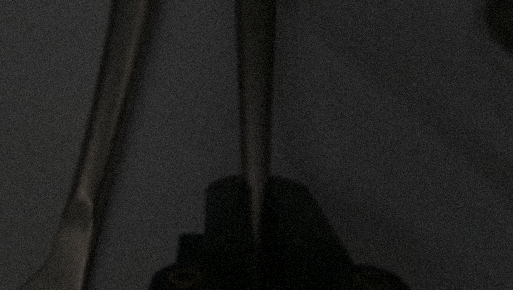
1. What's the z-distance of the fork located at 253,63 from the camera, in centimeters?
The image puts the fork located at 253,63 at a depth of 9.4 cm.
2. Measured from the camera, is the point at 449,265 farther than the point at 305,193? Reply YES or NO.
YES
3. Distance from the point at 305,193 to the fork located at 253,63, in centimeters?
The Euclidean distance from the fork located at 253,63 to the point at 305,193 measures 3.0 cm.
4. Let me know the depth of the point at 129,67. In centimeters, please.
The camera's distance to the point at 129,67 comes out to 12.8 cm.
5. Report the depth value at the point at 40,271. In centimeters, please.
Relative to the camera, the point at 40,271 sits at a depth of 12.1 cm.
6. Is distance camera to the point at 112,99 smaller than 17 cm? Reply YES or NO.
YES
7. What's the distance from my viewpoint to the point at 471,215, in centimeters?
In camera coordinates, the point at 471,215 has a depth of 12.5 cm.
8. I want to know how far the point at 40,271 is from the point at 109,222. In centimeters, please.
Taking depth into account, the point at 40,271 and the point at 109,222 are 2.7 cm apart.
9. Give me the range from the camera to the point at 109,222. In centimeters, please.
From where the picture was taken, the point at 109,222 is about 12.4 cm away.
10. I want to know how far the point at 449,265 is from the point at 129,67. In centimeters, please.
The distance separating the point at 449,265 and the point at 129,67 is roughly 11.0 cm.
